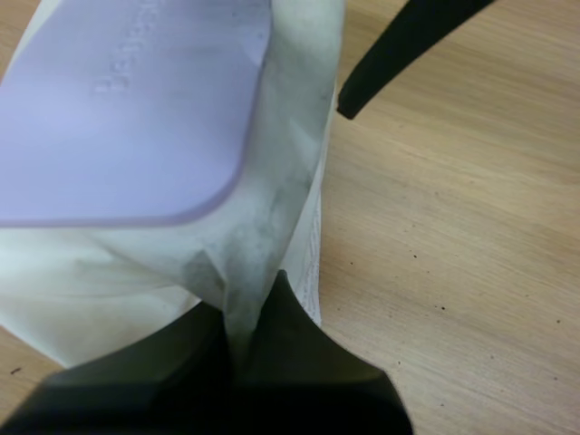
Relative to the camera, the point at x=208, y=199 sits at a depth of 82mm.
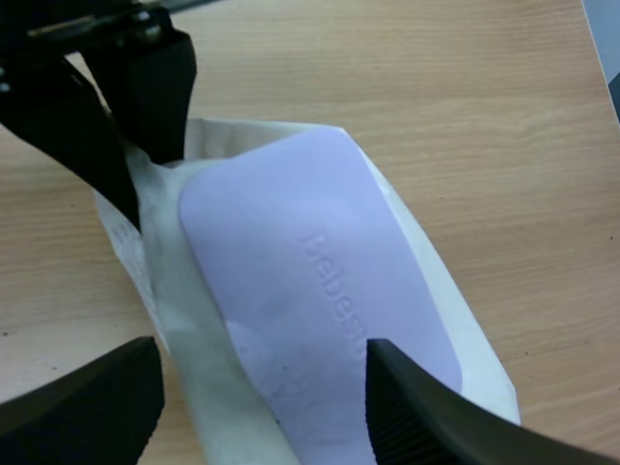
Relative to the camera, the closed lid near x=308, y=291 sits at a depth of 130mm.
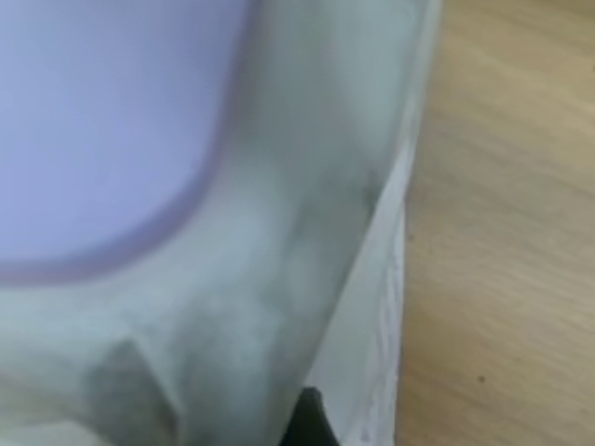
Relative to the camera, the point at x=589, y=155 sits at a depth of 180mm.
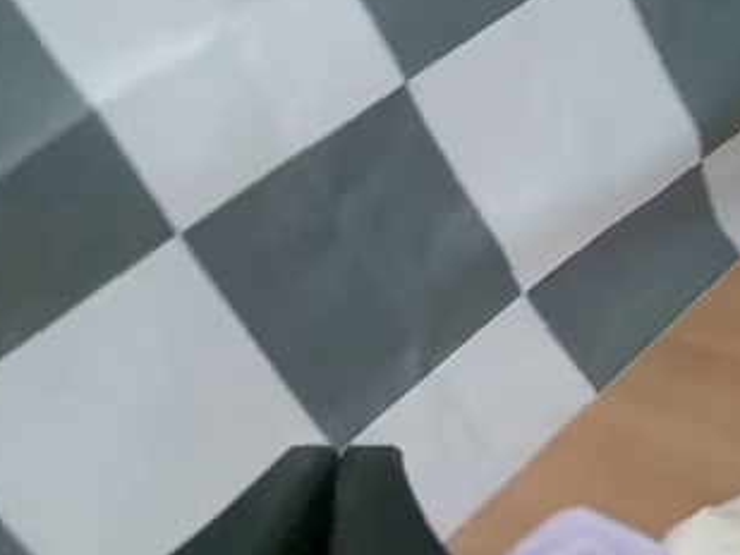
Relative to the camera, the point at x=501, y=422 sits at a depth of 582mm.
